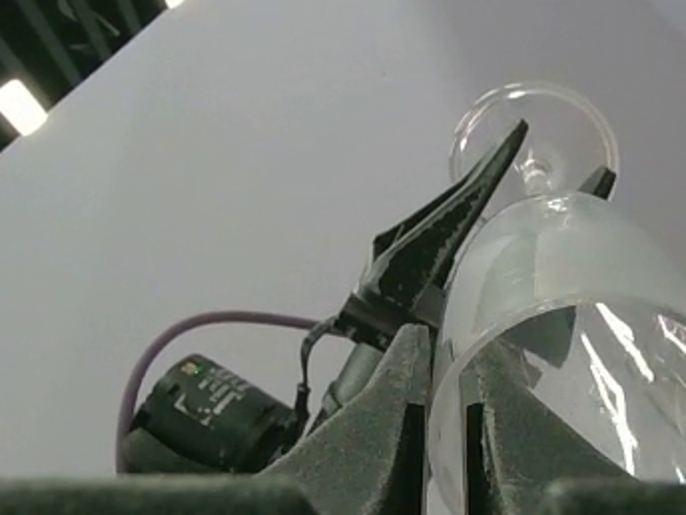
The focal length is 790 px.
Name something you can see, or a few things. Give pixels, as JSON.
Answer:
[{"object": "bowl", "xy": [589, 340]}]

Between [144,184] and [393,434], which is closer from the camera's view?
[393,434]

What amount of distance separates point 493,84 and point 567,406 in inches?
29.67

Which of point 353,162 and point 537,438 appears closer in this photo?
point 537,438

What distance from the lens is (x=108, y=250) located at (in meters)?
0.843

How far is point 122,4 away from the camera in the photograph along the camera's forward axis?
3.004 m

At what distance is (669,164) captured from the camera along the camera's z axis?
2.784ft

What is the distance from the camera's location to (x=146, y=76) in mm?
872

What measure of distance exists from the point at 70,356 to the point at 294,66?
379mm

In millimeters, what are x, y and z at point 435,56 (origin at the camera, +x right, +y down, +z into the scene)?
(104, -224, 871)

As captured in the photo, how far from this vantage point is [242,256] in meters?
0.840

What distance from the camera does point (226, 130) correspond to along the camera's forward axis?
862 millimetres

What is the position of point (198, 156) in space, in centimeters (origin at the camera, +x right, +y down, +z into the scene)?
(-15.0, -10.7, 85.8)

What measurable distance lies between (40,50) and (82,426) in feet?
7.840

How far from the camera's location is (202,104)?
866mm

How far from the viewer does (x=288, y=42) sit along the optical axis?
2.873ft

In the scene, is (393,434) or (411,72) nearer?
(393,434)

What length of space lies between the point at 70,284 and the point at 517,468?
812 millimetres
